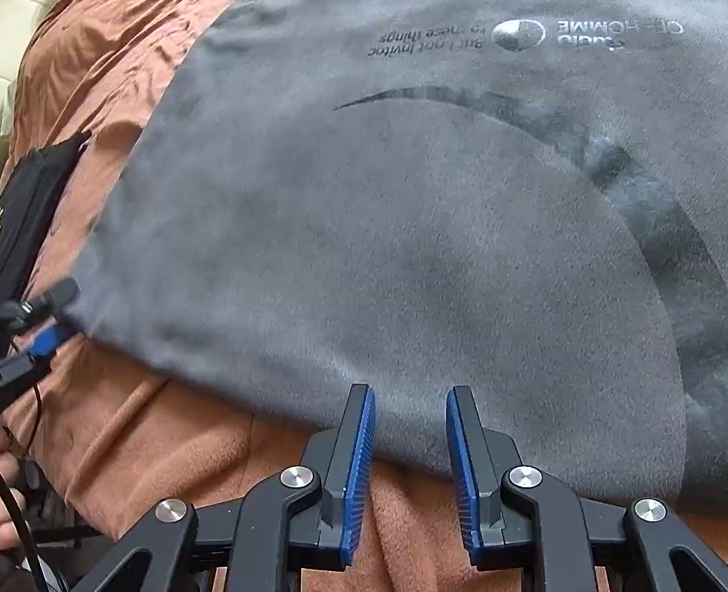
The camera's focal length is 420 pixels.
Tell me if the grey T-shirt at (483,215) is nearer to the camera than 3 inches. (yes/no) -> No.
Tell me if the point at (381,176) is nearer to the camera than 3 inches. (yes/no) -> No.
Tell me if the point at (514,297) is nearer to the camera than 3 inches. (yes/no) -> No.
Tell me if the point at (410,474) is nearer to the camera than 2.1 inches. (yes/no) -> No.
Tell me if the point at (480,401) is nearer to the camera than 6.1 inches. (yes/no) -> Yes.
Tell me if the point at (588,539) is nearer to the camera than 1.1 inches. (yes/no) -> No.
